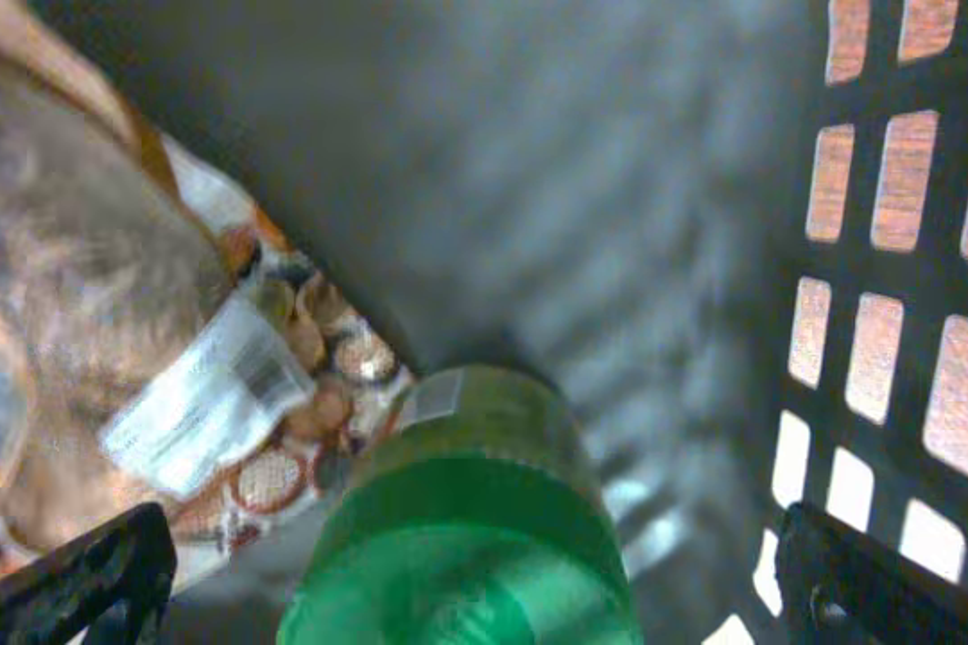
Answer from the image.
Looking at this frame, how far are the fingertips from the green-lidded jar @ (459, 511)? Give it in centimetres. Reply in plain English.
Something like 0.6 centimeters.
